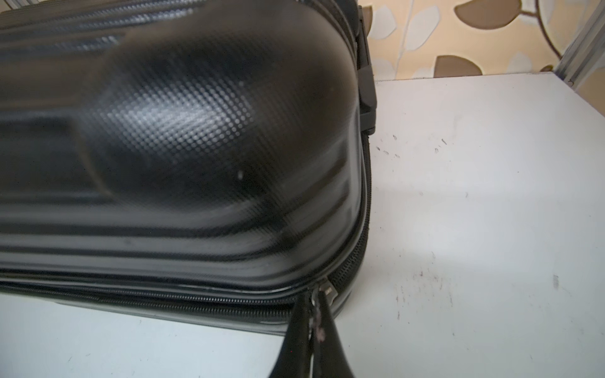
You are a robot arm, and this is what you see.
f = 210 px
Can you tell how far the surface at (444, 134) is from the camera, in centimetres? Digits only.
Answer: 33.6
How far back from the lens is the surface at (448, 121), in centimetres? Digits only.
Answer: 35.4
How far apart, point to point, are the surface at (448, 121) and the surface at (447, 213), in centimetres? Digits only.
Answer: 18.3
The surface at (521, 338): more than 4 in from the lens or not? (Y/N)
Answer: Y
